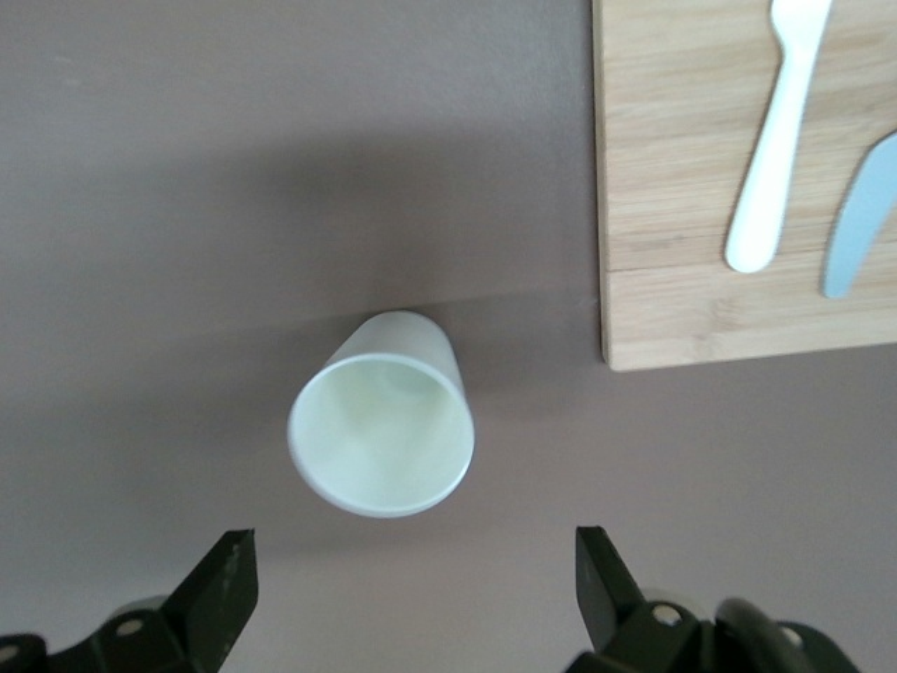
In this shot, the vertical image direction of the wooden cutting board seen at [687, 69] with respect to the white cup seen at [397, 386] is up.
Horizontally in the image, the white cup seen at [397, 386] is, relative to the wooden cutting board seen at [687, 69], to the left.
